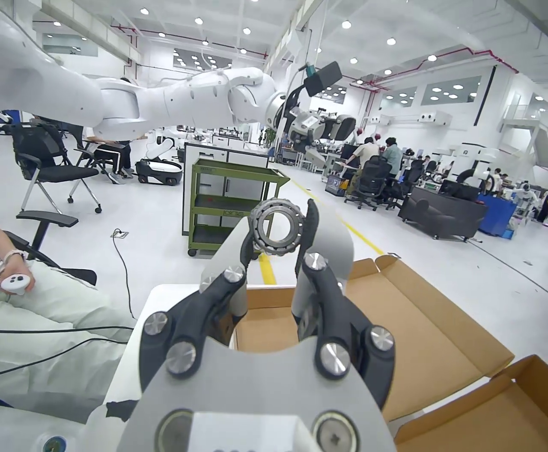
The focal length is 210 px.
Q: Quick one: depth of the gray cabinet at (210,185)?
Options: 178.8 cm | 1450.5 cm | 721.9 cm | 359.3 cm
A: 178.8 cm
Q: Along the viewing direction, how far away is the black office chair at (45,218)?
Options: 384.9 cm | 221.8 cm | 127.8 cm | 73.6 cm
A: 73.6 cm
